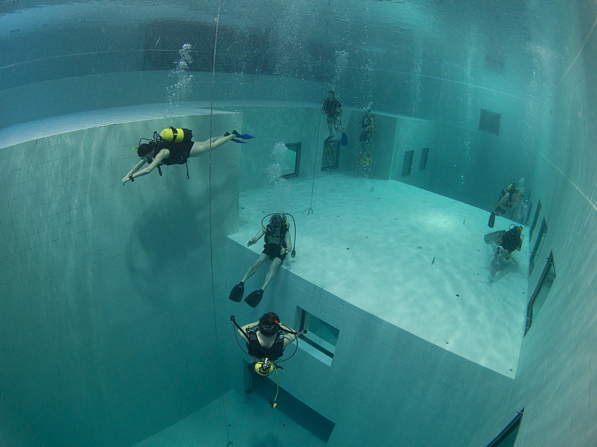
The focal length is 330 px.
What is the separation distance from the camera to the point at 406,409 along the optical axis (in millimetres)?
4129

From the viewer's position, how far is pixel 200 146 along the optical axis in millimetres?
4110

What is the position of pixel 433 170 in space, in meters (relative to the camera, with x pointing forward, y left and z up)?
(13.22, -5.26, 2.09)

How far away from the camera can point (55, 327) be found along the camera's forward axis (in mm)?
4158

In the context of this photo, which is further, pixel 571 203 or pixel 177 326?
pixel 177 326

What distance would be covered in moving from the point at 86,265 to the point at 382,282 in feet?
13.3

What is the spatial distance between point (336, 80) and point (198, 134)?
1002cm

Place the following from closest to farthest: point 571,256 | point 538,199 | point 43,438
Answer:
1. point 571,256
2. point 43,438
3. point 538,199

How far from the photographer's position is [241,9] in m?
7.37

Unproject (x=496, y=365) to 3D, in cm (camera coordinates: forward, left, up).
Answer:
(352, -205, -147)

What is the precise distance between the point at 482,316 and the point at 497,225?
414 cm

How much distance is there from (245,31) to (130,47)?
3635mm

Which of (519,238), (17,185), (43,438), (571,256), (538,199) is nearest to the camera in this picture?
(571,256)

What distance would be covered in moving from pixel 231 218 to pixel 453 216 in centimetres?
518

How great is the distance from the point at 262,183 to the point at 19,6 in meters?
5.13

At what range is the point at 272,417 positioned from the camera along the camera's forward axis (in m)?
6.18

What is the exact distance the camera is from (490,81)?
11.8 metres

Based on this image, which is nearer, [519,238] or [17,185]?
[17,185]

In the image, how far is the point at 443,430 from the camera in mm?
3846

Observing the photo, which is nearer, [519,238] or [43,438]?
[43,438]

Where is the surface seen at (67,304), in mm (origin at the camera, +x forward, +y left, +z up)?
(4201, 3004, -1047)

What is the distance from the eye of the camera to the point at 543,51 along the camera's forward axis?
761 cm

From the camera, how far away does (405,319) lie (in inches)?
163
